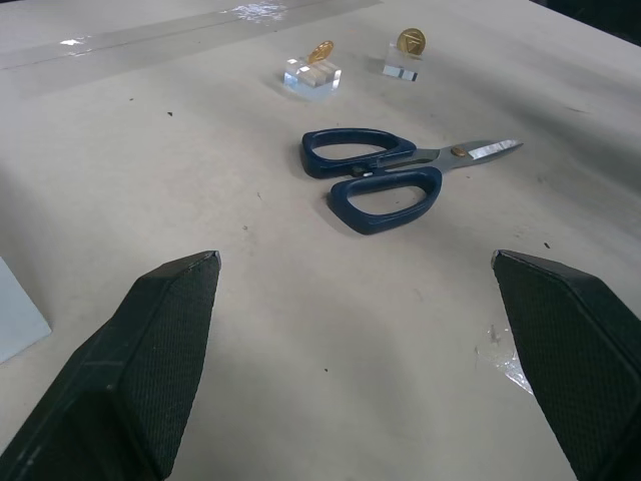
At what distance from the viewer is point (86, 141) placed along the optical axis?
0.199 metres

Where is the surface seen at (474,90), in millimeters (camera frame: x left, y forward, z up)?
(-121, 312, 119)

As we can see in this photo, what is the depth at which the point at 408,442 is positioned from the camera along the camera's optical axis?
12.7 cm

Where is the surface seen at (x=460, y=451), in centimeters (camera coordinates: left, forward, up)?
(-4.5, 12.7, -6.8)

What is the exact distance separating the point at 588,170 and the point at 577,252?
3.46 inches

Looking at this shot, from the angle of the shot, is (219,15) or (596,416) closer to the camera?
(596,416)

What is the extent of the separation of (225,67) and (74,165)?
131mm

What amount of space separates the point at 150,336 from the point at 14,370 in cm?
9.2

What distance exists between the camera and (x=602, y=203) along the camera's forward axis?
0.238 m

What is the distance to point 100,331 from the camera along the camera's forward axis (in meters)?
0.065

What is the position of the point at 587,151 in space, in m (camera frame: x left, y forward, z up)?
(-0.187, 0.277, 0.063)

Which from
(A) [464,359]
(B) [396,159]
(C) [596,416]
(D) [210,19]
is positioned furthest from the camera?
(D) [210,19]

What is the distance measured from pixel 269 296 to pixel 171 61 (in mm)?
196

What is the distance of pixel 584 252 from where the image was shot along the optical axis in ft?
0.677

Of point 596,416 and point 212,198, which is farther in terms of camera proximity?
point 212,198

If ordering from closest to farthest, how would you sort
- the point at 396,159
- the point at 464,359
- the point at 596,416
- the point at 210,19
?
the point at 596,416 → the point at 464,359 → the point at 396,159 → the point at 210,19

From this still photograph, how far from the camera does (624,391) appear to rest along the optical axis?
2.33 inches

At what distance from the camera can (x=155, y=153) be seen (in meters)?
0.201

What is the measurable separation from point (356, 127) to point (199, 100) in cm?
9.7

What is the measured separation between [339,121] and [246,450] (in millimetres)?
194

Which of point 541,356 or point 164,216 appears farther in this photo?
point 164,216

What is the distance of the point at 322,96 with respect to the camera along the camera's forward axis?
0.877 ft

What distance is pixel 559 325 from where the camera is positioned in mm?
74
